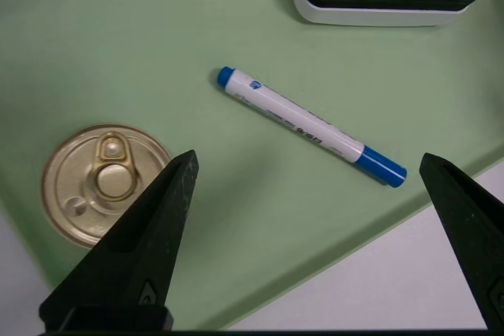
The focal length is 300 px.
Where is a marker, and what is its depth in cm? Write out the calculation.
Location: (304, 123)
Edge pixels: (219, 73), (404, 180)
Span in the image = sqrt((404 - 219)**2 + (180 - 73)**2) = 214 px
Actual span ~ 14.4 cm
Depth = focal length * actual span / span in the image = 300 * 14.4 / 214 = 20.2 cm
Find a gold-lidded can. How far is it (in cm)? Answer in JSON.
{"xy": [105, 182], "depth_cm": 15.6}
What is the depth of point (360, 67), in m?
0.221
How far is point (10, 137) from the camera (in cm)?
17.6
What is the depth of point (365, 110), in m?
0.222
